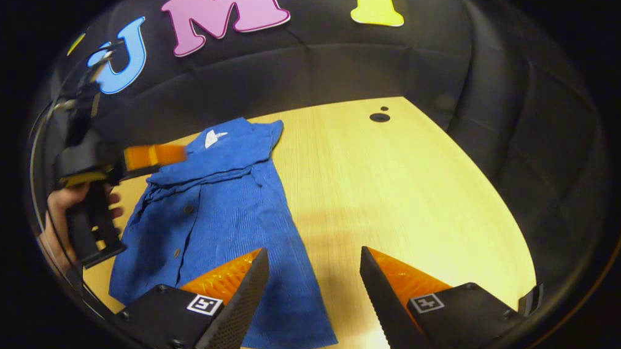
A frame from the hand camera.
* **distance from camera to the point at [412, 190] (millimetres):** 291
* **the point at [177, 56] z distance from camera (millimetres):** 383
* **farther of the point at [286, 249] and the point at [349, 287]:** point at [286, 249]
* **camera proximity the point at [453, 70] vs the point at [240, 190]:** point at [240, 190]
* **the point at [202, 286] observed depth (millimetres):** 83
